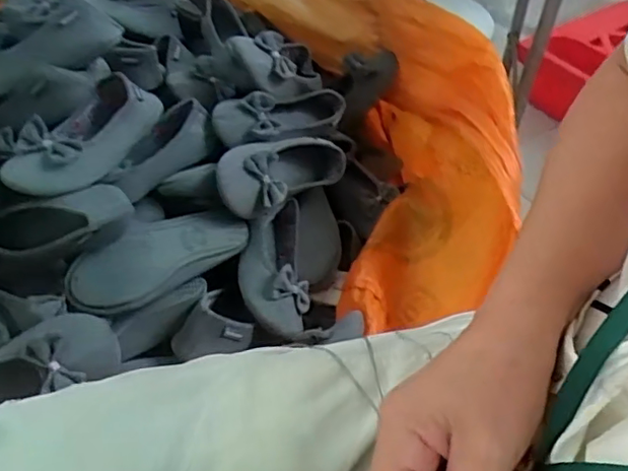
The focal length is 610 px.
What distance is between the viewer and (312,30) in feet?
3.92

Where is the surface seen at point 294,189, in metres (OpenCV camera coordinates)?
(-0.028, -0.068, 0.898)

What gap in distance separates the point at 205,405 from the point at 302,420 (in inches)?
2.22

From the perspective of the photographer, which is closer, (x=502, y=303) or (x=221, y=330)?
(x=502, y=303)

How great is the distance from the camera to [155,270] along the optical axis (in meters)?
0.78

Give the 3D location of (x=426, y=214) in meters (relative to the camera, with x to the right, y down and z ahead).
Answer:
(0.169, -0.031, 0.914)

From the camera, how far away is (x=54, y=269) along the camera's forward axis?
82.5 cm

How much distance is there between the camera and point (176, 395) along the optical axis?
35.5 centimetres

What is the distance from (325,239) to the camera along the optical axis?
95.9cm

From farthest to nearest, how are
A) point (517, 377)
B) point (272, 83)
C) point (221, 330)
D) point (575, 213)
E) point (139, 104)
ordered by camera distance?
point (272, 83), point (139, 104), point (221, 330), point (575, 213), point (517, 377)

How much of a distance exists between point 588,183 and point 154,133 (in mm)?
718

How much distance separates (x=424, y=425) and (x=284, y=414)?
99mm

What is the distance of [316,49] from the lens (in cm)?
120.5

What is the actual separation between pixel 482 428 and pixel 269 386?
136 mm

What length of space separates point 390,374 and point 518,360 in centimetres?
10.9

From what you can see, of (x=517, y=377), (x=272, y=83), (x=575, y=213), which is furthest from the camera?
(x=272, y=83)

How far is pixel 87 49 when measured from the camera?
851 mm

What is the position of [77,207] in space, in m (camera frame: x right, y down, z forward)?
(-0.271, -0.032, 0.702)

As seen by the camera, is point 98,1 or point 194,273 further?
point 98,1

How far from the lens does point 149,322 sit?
78.0 cm

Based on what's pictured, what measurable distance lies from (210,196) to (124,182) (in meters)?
0.12

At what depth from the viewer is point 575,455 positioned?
0.836ft

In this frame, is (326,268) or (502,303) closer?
(502,303)
